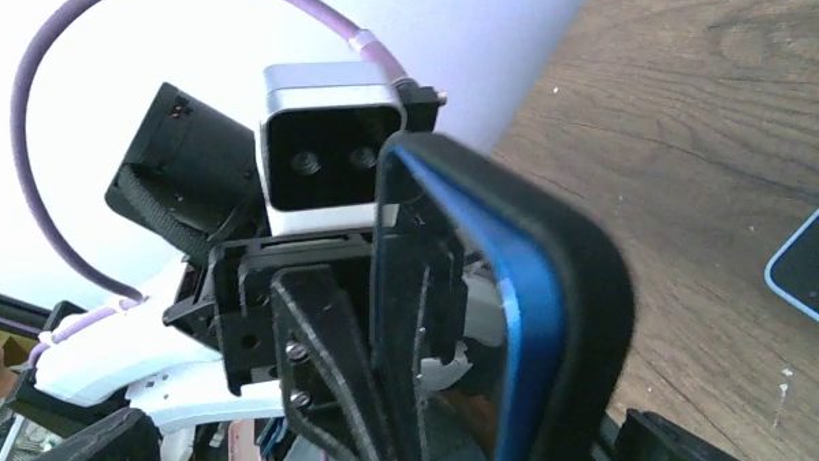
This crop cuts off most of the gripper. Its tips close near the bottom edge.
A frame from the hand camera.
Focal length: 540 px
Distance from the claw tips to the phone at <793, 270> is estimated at 29.9 centimetres.
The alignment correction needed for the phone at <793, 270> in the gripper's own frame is 22.3 centimetres right and 6.1 centimetres down.
